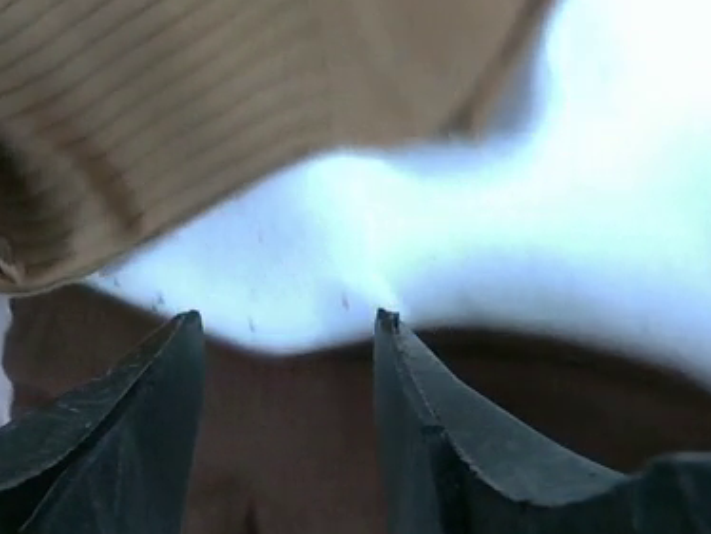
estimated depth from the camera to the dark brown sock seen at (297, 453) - 20.6 cm
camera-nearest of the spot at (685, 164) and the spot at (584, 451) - The spot at (685, 164)
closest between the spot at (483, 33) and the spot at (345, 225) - The spot at (483, 33)
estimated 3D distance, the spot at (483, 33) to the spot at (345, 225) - 5.7 cm
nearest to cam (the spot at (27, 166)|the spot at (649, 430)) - The spot at (649, 430)
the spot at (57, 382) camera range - 23.7 cm
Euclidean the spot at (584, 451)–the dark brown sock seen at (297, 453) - 7.7 cm
